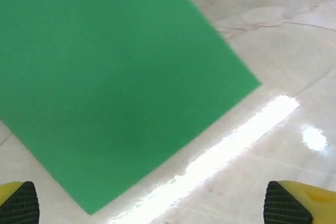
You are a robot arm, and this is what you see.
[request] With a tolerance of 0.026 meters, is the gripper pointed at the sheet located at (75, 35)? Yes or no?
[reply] no
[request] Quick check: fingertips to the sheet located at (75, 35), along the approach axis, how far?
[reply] Around 2.1 inches to go.
